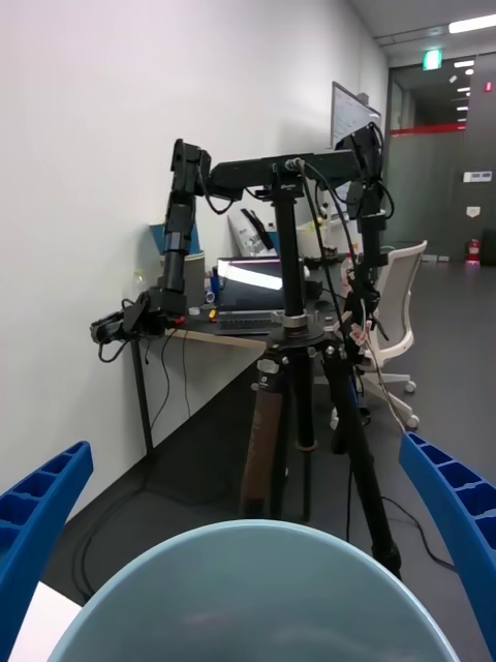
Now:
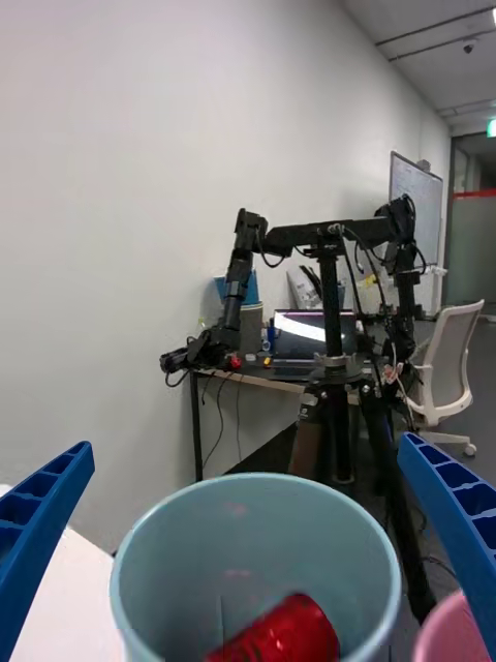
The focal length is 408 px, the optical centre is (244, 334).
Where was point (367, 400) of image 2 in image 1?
[331, 362]
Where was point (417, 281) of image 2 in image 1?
[383, 226]
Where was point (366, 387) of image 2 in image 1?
[330, 348]
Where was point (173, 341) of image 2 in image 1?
[104, 301]
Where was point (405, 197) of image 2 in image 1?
[371, 126]
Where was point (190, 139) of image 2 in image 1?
[108, 57]
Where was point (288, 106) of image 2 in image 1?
[221, 22]
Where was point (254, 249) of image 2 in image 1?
[197, 192]
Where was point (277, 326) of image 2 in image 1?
[221, 275]
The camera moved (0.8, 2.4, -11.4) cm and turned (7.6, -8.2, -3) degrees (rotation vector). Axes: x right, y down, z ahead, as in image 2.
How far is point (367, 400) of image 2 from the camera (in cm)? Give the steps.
Match in image 1: (331, 362)
Lens distortion: small
Corrected for the turn = (331, 362) rotated by (-7.6, 8.2, 3) degrees = (394, 426)
Disparity in x = 394 - 367 = 27 px
Pixels from centre = 394 - 244 = 150 px
Depth = (focal length × move right - pixels from centre × move ahead) / disparity = (408 × 0.8 - 150 × (-11.4)) / 27 = (326.4 - (-1710)) / 27 = 2036.4 / 27 = 75.4 cm
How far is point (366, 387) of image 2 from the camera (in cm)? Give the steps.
Match in image 1: (330, 348)
Lens distortion: small
Corrected for the turn = (330, 348) rotated by (-7.6, 8.2, 3) degrees = (393, 411)
Disparity in x = 393 - 366 = 27 px
Pixels from centre = 393 - 244 = 149 px
Depth = (focal length × move right - pixels from centre × move ahead) / disparity = (408 × 0.8 - 149 × (-11.4)) / 27 = (326.4 - (-1698.6)) / 27 = 2025 / 27 = 75.0 cm
